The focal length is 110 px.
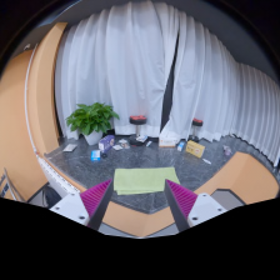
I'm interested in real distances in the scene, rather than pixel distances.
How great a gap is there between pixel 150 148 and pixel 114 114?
18.08 inches

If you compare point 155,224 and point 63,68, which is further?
point 63,68

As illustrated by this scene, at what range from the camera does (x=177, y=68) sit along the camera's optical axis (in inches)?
30.02

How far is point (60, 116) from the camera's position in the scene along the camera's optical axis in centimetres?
96.1

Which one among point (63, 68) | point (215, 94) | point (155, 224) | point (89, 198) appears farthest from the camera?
point (215, 94)

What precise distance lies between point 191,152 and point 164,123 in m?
0.383

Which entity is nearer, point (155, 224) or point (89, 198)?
point (89, 198)

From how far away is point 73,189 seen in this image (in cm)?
62.6

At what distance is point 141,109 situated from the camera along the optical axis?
3.258 ft

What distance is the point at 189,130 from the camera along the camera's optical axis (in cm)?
110.3

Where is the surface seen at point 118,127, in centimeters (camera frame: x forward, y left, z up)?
(111.2, 22.7, 11.9)

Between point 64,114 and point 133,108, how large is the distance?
72.2 centimetres

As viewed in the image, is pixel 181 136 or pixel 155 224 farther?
pixel 181 136

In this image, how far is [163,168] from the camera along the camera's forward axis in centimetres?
72.2

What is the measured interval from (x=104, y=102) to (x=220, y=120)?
1.382 meters

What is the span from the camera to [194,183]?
24.45 inches

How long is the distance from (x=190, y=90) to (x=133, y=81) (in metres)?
0.518

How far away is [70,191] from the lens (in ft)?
1.970

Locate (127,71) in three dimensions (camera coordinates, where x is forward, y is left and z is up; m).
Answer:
(0.791, 0.112, 0.570)

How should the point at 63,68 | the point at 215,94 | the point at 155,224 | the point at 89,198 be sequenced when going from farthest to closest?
the point at 215,94, the point at 63,68, the point at 155,224, the point at 89,198

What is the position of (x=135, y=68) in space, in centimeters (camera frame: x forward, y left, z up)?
(74.7, 3.6, 57.7)

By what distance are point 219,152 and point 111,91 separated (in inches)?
49.14

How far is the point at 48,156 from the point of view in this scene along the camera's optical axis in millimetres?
742
